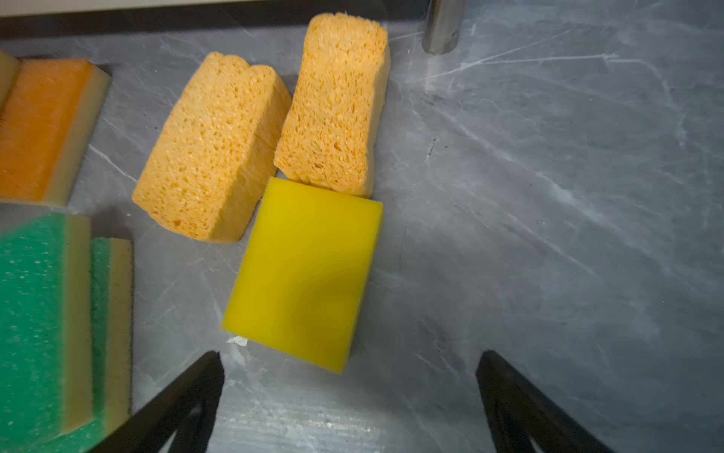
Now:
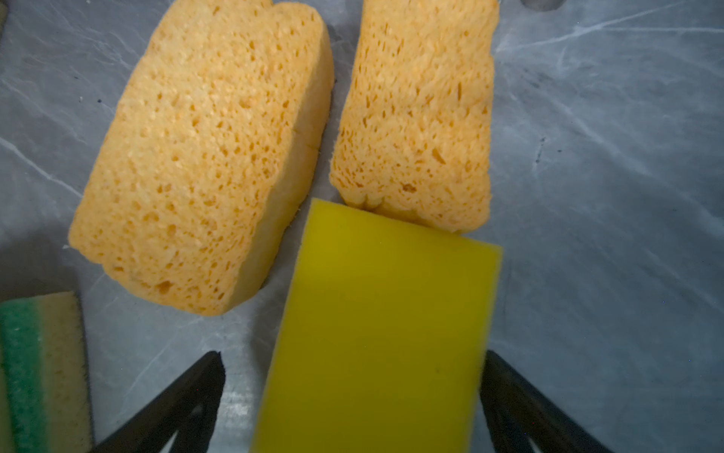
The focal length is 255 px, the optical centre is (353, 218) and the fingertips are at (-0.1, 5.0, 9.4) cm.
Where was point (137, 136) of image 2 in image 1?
[171, 142]
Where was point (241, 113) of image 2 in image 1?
[227, 127]
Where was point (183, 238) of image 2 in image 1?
[190, 195]
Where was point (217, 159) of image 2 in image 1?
[212, 152]
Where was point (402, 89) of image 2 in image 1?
[321, 109]
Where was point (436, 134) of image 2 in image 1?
[337, 134]
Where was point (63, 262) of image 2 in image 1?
[126, 224]
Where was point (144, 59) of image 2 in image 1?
[179, 101]
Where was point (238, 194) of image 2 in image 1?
[221, 171]
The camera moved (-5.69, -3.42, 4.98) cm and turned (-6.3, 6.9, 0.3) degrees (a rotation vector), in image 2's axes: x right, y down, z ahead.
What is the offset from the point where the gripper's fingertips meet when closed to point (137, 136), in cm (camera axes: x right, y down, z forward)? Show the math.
In image 1: (171, 142)
Lens distortion: small, but non-square pixels can throw off triangulation
Depth by eye: about 9.2 cm
Right of the camera: about -7.8 cm
Down from the camera: about -2.8 cm
From the fingertips = (right, down, depth) - fingertips = (-7.8, -2.8, 9.2) - (-0.1, 5.0, 9.4) = (-7.7, -7.8, -0.2) cm
Between the fingers? no
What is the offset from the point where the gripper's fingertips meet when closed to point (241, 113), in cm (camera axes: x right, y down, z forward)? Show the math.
In image 1: (227, 127)
Lens distortion: small
With the camera's turn undone = (227, 127) rotated by (6.3, -6.9, -0.3) degrees = (178, 87)
Shift in x = 178 - 241 = -63 px
Pixels from centre = 178 - 353 = -175 px
Depth = (focal length * move right - pixels from centre * move ahead) / shift = (255 * (-5.69) - (-175) * 4.98) / (-63) = (-1450.95 - (-871.5)) / (-63) = -579.45 / (-63) = 9.2 cm
Right of the camera: about -4.0 cm
Down from the camera: about -3.5 cm
From the fingertips = (right, down, depth) - fingertips = (-4.0, -3.5, 9.2) - (-0.1, 5.0, 9.4) = (-3.9, -8.5, -0.2) cm
Between the fingers? no
